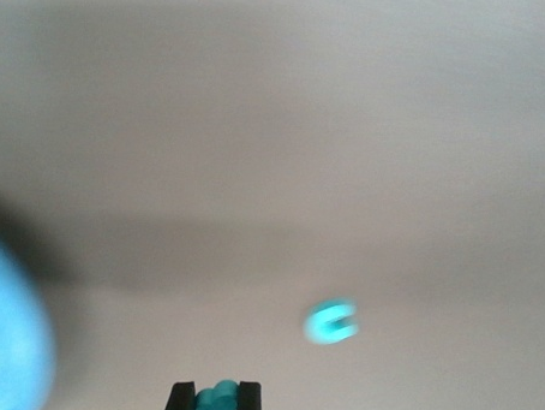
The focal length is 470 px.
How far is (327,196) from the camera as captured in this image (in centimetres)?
24.3

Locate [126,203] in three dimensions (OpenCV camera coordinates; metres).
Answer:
(-0.077, -0.001, 0.240)

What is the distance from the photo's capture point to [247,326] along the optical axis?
0.274m

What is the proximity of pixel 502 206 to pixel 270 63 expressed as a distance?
14.1 cm

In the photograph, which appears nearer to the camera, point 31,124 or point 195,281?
point 31,124

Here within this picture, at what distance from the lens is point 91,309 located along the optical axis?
0.265 meters

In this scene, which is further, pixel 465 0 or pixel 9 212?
pixel 9 212

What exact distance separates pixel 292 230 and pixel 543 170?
0.425 ft

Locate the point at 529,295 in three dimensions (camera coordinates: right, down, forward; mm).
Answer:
(148, 52, 272)

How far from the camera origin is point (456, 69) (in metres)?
0.221

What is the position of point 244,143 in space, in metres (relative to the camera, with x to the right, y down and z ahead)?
(-0.014, -0.030, 0.230)

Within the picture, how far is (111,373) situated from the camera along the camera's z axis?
0.285 m

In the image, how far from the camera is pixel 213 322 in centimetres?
27.2

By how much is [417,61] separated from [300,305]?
0.466 feet

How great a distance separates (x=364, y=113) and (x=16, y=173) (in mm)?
177

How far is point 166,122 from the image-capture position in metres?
0.225

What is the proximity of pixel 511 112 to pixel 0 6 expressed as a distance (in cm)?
23.9

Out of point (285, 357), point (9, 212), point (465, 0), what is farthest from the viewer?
point (285, 357)

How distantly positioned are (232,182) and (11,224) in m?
0.122

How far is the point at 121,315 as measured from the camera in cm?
26.7

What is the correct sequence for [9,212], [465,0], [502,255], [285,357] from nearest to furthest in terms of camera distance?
[465,0] < [9,212] < [502,255] < [285,357]

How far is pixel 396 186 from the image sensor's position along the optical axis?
0.242m

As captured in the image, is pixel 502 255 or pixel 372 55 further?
pixel 502 255
